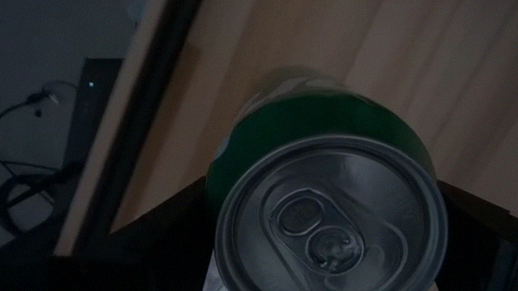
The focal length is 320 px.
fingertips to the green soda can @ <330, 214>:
3.1 centimetres
